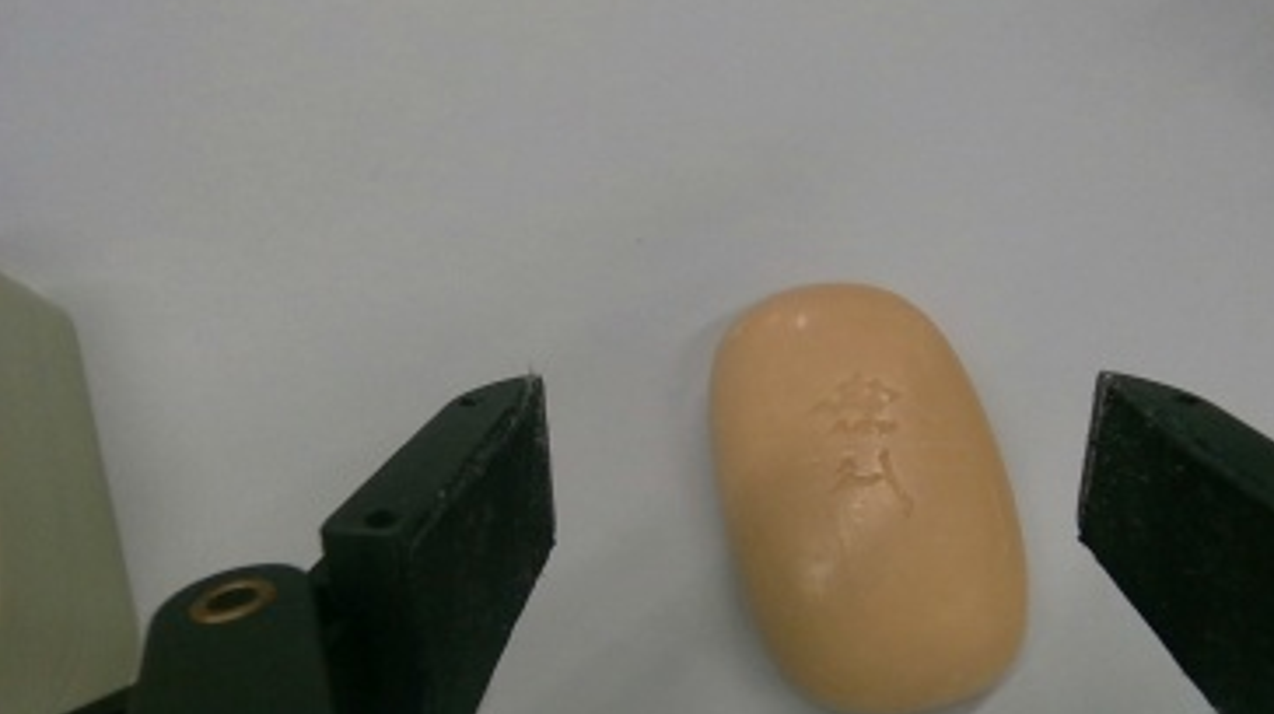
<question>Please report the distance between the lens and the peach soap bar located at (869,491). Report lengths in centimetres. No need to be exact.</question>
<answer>14</answer>
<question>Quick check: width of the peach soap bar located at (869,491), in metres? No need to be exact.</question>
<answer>0.06</answer>
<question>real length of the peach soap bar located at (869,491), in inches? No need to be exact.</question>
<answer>3</answer>
